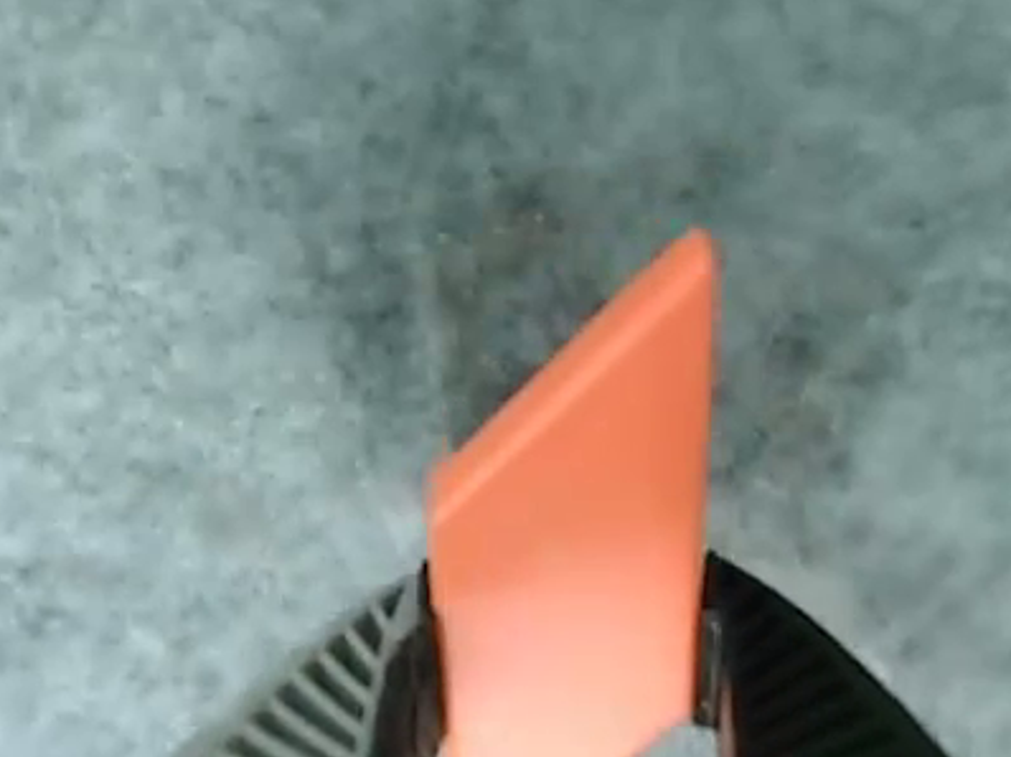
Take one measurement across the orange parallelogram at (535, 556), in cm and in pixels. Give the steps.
True span ≈ 2.7 cm
Endpoints: (429, 551), (703, 565)
Apparent span = √((703 − 429)² + (565 − 551)²) = 274 px
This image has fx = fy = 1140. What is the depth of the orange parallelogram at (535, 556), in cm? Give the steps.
Distance = focal length × true span / apparent span = 1140 × 2.7 / 274 = 11.2 cm
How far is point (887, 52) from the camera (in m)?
0.116
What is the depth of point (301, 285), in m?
0.125
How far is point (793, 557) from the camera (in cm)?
14.0
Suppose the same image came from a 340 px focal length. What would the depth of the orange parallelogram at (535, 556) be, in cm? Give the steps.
Distance = focal length × true span / apparent span = 340 × 2.7 / 274 = 3.4 cm
